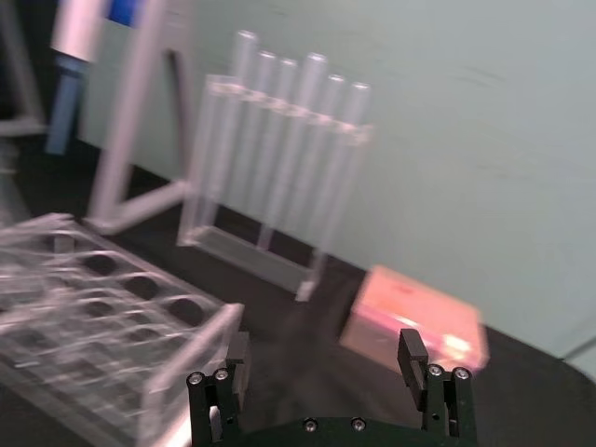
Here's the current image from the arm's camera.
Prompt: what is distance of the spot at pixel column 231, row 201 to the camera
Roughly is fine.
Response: Approx. 35 in.

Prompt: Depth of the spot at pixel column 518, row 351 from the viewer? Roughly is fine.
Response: Approx. 17 in.

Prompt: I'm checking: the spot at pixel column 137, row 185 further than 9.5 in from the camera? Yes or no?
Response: Yes.

